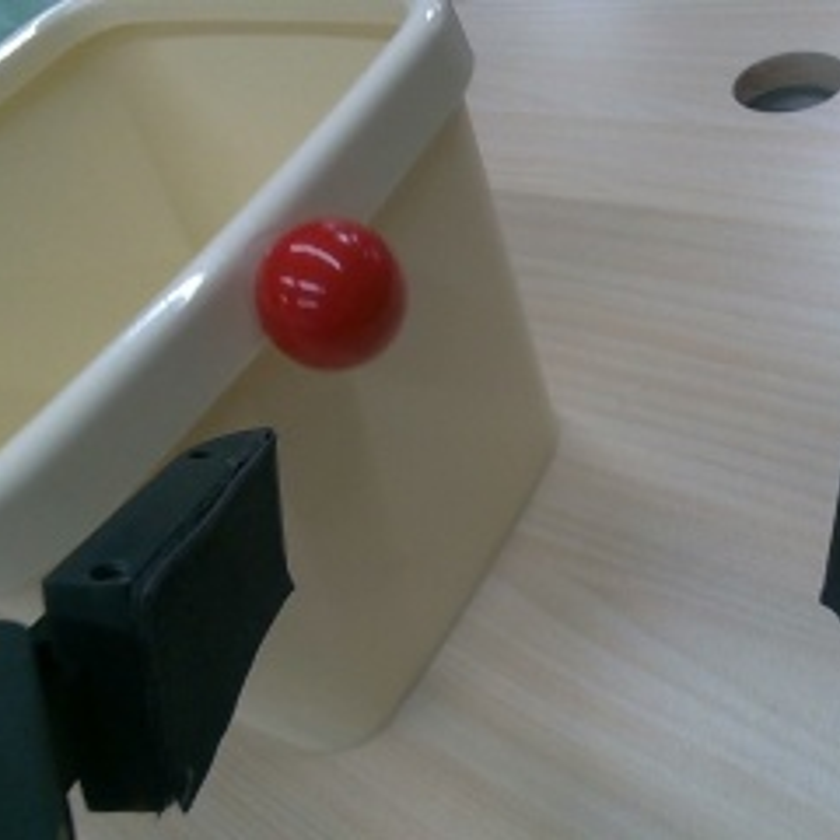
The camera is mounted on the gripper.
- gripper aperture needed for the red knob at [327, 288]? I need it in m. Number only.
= 0.024
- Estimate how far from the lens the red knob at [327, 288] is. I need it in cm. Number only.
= 12.3
